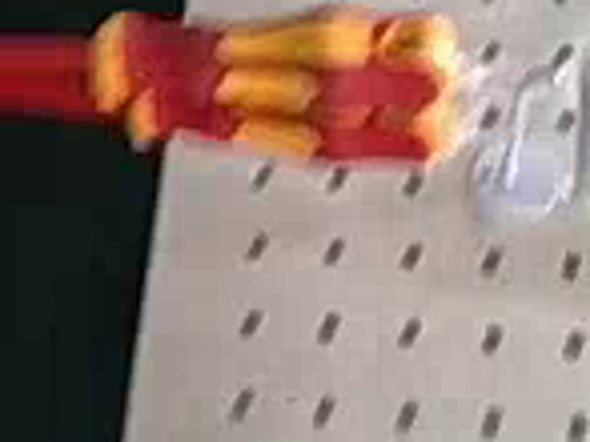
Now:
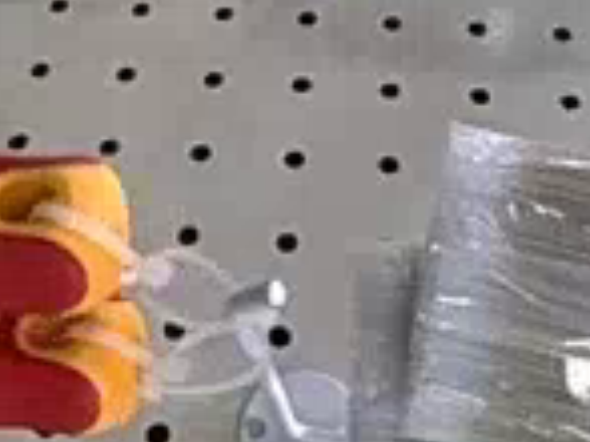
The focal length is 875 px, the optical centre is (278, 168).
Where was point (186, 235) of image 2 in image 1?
hidden
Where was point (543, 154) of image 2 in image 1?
out of view
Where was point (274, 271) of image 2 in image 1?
[485, 72]
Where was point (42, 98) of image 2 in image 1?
out of view
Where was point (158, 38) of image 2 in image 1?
out of view
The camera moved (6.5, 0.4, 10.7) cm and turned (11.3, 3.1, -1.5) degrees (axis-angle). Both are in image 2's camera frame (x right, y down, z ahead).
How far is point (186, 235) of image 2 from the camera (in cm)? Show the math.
Match in image 1: hidden, so can't triangulate
Depth ≈ 25.7 cm
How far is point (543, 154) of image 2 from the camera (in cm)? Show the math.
Match in image 1: out of view, so can't triangulate
Depth ≈ 14.8 cm
